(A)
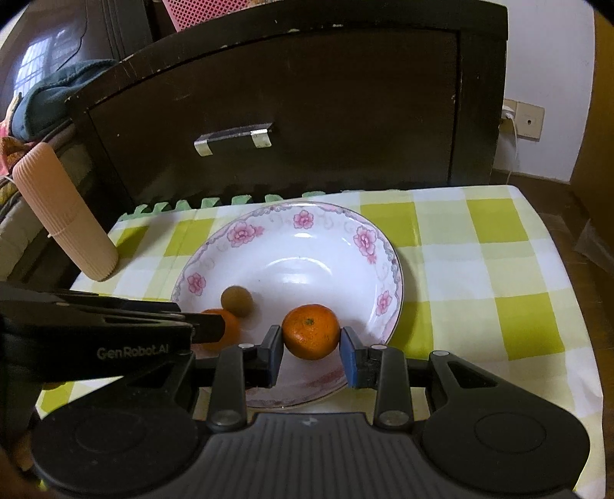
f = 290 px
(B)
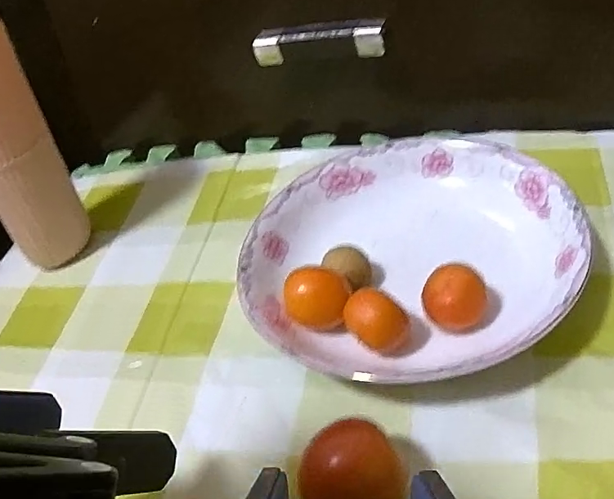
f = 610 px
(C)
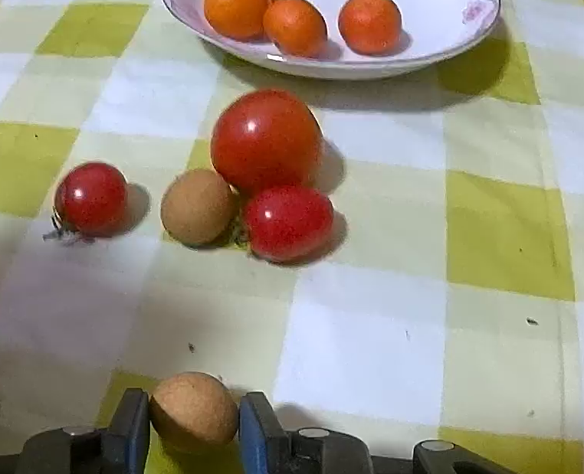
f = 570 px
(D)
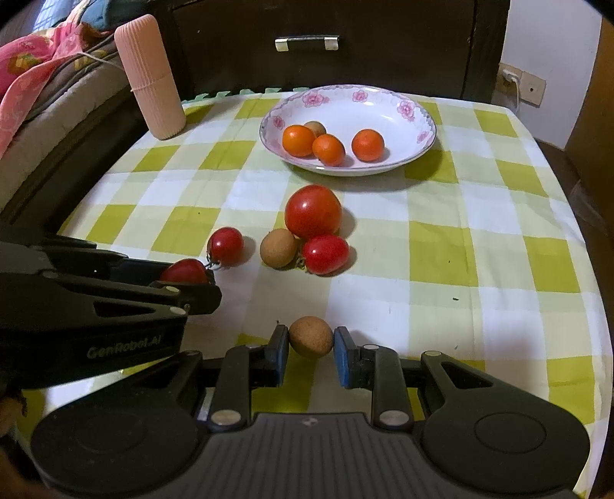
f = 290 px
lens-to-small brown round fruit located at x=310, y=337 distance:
0.14 metres
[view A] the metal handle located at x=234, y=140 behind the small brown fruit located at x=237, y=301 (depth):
0.05 metres
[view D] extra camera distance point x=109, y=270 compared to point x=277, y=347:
0.03 metres
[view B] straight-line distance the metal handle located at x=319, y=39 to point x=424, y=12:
0.07 metres
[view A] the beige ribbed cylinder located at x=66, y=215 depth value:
0.23 metres
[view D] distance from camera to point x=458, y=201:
0.24 metres
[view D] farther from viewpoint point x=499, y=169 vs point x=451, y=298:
point x=499, y=169
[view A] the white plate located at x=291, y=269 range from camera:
0.25 metres
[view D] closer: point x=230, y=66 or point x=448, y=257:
point x=448, y=257
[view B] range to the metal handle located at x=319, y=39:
0.40 metres
